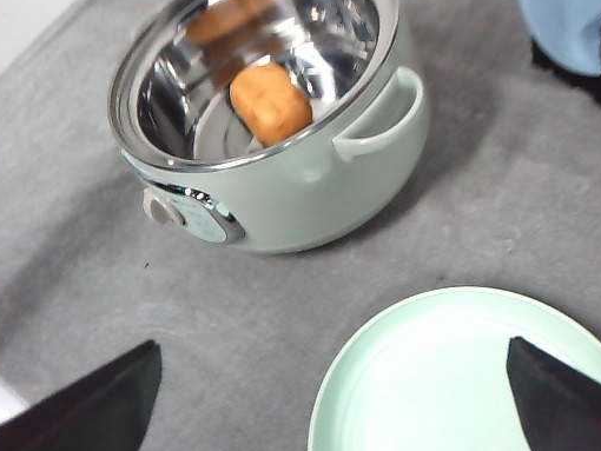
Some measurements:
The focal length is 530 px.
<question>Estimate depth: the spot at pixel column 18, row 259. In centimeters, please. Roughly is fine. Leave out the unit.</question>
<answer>59</answer>
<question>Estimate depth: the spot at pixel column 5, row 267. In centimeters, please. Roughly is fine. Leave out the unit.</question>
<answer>59</answer>
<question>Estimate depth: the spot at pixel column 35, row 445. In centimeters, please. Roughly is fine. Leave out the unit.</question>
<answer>8</answer>
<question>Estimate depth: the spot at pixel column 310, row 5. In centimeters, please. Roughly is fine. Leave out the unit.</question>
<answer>45</answer>
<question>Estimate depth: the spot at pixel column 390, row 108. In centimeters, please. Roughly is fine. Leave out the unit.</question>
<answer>35</answer>
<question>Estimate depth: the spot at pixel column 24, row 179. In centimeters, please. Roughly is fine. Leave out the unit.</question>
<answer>66</answer>
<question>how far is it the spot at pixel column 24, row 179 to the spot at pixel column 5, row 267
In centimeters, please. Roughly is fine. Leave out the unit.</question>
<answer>12</answer>
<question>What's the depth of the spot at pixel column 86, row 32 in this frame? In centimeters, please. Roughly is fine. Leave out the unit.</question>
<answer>80</answer>
